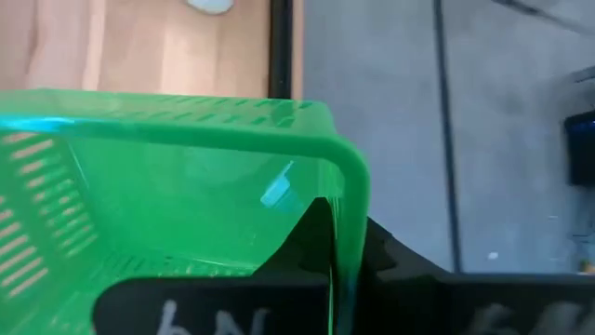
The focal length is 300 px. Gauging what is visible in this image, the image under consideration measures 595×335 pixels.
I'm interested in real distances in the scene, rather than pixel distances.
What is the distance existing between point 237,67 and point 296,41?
0.07m

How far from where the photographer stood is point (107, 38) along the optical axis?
0.25 m

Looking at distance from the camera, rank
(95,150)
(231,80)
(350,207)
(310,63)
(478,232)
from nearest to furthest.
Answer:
1. (350,207)
2. (95,150)
3. (231,80)
4. (310,63)
5. (478,232)

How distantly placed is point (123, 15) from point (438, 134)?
152.1 cm

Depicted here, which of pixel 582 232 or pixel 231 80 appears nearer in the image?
pixel 231 80

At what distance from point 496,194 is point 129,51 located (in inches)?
72.54

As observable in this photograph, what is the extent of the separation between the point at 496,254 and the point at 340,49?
1.30m

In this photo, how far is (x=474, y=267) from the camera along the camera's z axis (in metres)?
1.46

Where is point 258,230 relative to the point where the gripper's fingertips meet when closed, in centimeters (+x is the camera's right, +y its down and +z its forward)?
(-2.9, 1.4, 4.1)

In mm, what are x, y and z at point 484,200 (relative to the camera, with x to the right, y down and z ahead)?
(991, 184, 1557)

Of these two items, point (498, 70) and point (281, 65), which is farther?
point (498, 70)

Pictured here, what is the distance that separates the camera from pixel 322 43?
129.4 cm

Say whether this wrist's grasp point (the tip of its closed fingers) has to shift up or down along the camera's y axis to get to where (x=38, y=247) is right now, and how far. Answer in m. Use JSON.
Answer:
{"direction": "down", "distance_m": 0.022}

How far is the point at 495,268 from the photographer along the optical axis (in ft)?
4.97

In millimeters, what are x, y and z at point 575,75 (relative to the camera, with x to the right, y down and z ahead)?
(1995, -637, 2109)

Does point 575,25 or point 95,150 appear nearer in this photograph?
point 95,150

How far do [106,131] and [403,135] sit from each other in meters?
1.45

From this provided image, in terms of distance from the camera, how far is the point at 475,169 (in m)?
1.56

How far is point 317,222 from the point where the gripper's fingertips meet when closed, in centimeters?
2.6

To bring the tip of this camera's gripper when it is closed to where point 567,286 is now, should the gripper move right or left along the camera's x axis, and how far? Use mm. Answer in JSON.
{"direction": "right", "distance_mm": 20}

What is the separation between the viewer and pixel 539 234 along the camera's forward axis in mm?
1690

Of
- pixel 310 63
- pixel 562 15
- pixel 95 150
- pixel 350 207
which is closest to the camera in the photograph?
pixel 350 207

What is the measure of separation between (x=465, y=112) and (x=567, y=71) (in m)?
1.18

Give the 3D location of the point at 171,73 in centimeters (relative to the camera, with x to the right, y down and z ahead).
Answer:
(-11.0, -8.2, 26.4)

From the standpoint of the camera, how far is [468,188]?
59.89 inches

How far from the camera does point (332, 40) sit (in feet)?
4.34

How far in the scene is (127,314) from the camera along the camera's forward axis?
0.04 m
